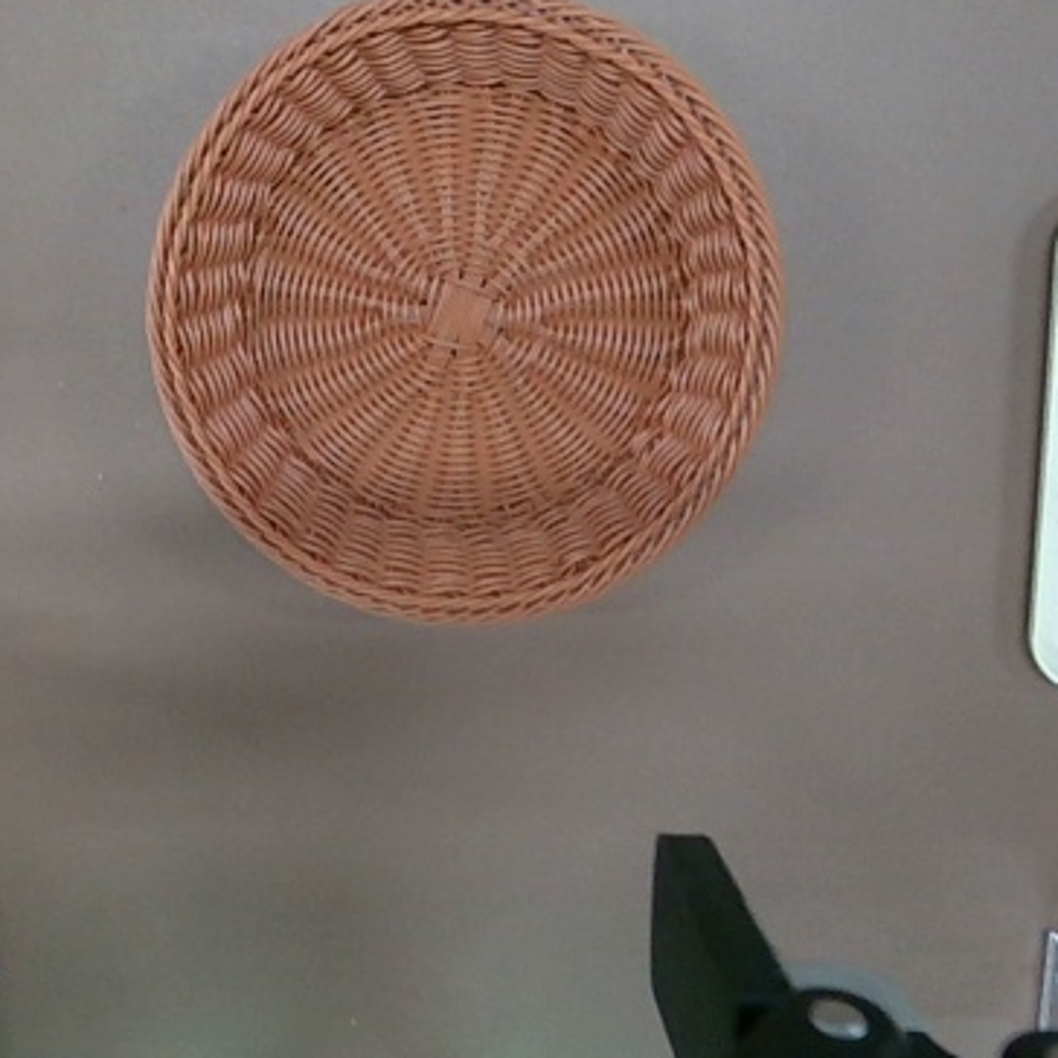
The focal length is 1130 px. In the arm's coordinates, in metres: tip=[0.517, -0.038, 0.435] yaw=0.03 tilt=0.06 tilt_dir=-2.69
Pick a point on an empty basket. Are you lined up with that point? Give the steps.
Empty basket: at (466, 300)
Spot straight below the gripper: (431, 435)
Error right in the picture ≈ 0.018 m
Error up in the picture ≈ 0.068 m
Picture right, in the arm's axes = (cos(yaw), sin(yaw)) = (cos(0.03), sin(0.03)) = (1.000, 0.030)
Picture up, in the arm's axes = (-sin(yaw), cos(yaw)) = (-0.030, 1.000)
Move = error right × picture right + error up × picture up = 0.018 × (1.000, 0.030) + 0.068 × (-0.030, 1.000) = (0.016, 0.069) m
Goal = tip + move = (0.517, -0.038) + (0.016, 0.069) = (0.533, 0.031) m
Length of the move = √(0.016² + 0.069²) = 0.071 m
Lined up (within 0.02 m)? 0.071 ≥ 0.02, so no
